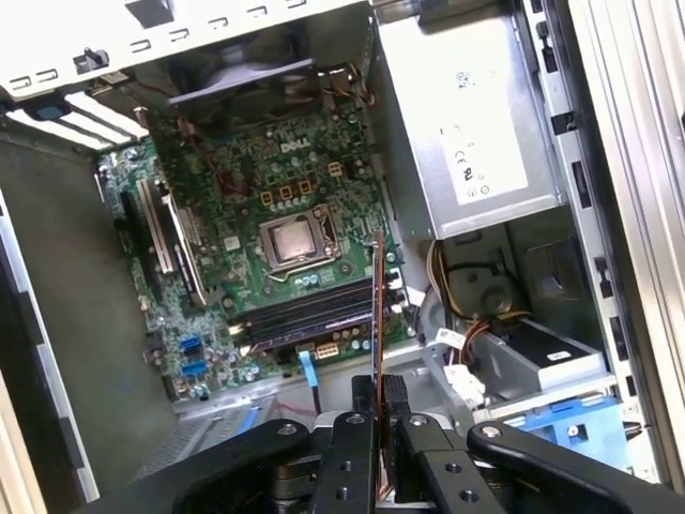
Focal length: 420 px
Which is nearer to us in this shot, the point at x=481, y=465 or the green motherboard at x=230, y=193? The point at x=481, y=465 is closer to the camera.
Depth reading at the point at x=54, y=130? About 31.9 cm from the camera.
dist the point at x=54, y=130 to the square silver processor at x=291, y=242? Approximately 20.4 cm.
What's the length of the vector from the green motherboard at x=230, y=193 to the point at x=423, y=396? Roughly 26.9 cm in a straight line.
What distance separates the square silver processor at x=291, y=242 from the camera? That's 38.8 cm.
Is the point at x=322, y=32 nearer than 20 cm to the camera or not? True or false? False.
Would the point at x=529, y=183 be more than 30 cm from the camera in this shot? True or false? False.
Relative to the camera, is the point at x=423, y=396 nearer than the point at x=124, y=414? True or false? False.
